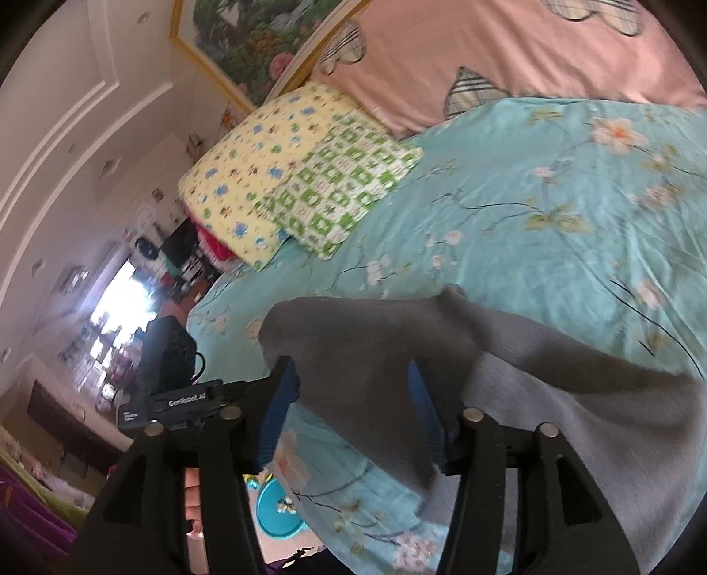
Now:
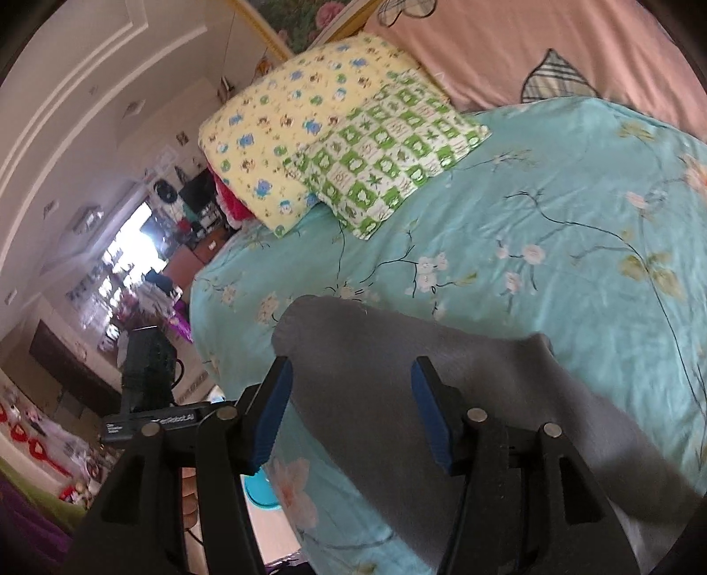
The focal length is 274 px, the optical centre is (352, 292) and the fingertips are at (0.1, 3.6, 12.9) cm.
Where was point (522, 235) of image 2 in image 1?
[445, 226]
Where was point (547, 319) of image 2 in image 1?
[465, 278]
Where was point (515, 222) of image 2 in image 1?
[439, 218]
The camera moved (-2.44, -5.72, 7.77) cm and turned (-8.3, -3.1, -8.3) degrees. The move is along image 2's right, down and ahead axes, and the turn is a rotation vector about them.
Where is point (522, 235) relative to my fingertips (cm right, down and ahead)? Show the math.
Same point in image 1: (445, 226)
Lens distortion: too large to triangulate
Depth ≈ 24.8 cm
Right of the camera ≈ 18.3 cm
Down from the camera ≈ -6.1 cm
From the fingertips = (right, down, depth) − fingertips = (18.3, -6.1, 24.8) − (0.1, 3.6, 12.9) = (18.2, -9.7, 11.9) cm
Would the fingertips close on that exact spot? no
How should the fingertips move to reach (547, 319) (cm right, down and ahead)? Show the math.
Same point in image 1: (465, 278)
Lens distortion: too large to triangulate
Depth ≈ 18.3 cm
Right of the camera ≈ 16.1 cm
Down from the camera ≈ 2.2 cm
From the fingertips = (right, down, depth) − fingertips = (16.1, 2.2, 18.3) − (0.1, 3.6, 12.9) = (16.0, -1.4, 5.4) cm
Would the fingertips close on that exact spot? no
